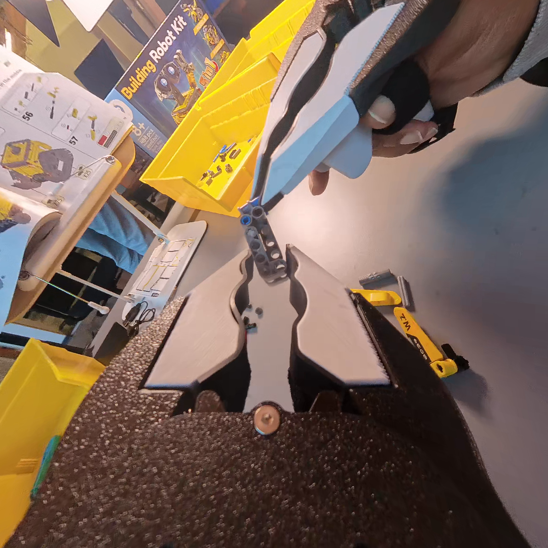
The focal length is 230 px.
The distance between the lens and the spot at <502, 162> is 6.7 inches.
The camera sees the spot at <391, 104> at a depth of 4.6 inches.
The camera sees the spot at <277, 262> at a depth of 5.1 inches.
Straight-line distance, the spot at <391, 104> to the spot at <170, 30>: 24.1 inches.
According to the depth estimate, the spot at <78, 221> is 12.4 inches from the camera.
